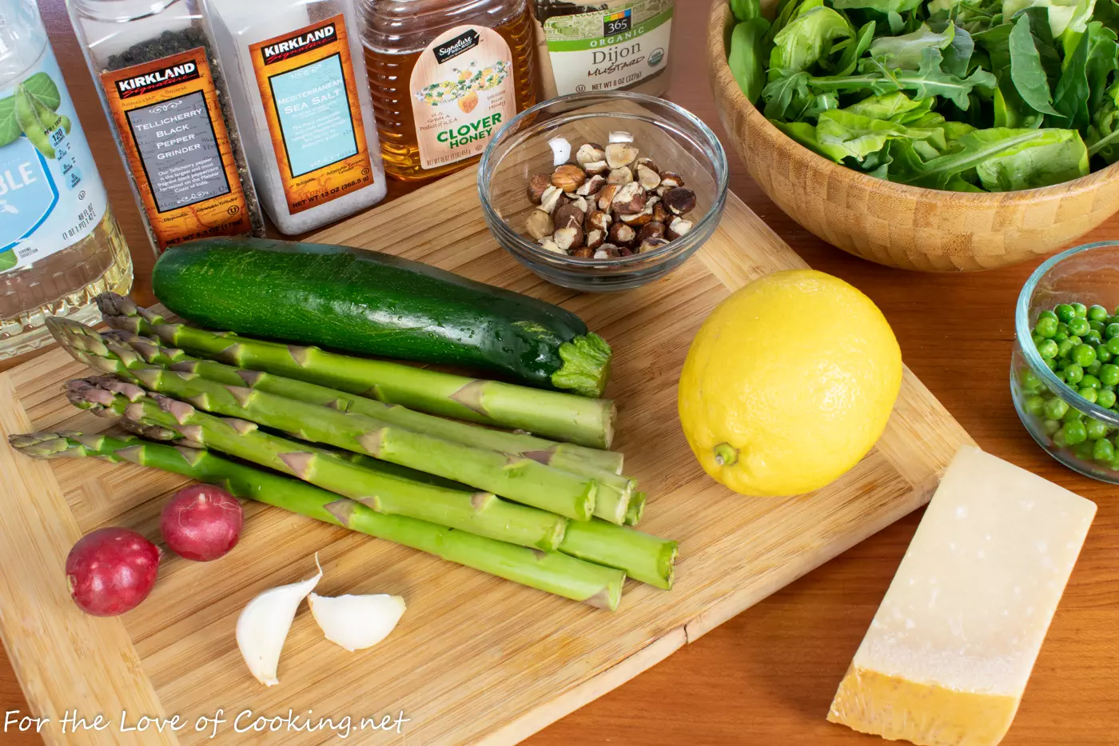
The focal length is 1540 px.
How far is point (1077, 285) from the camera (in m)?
0.545
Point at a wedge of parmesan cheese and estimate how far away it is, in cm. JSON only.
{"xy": [967, 607], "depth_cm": 45.9}
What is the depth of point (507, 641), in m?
0.480
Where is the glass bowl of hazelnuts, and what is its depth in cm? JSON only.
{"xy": [603, 189], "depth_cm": 58.0}
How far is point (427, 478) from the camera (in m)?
0.512
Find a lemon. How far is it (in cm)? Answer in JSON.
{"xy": [788, 384], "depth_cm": 46.2}
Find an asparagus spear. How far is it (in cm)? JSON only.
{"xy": [338, 399], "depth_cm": 52.2}
